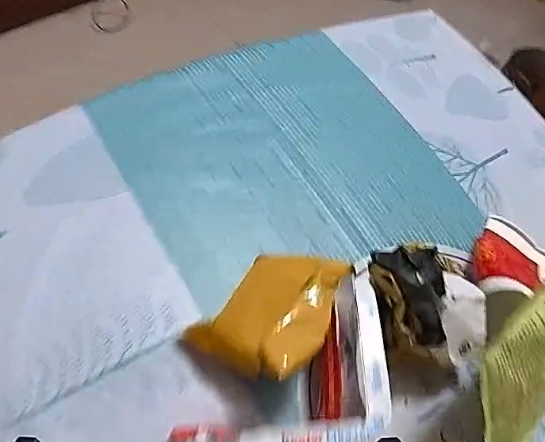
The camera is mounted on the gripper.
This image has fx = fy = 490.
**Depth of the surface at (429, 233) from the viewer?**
0.324m.

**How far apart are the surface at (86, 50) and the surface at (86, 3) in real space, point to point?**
0.234m.

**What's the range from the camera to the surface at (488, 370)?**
0.208m.

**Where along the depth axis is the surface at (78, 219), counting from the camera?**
0.278m.

